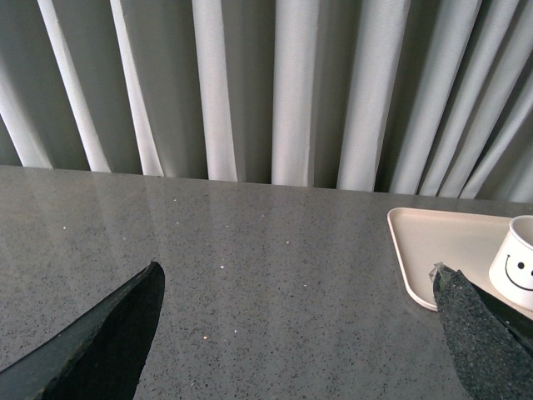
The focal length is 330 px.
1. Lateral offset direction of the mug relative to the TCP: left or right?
right
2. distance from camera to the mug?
roughly 40.2 cm
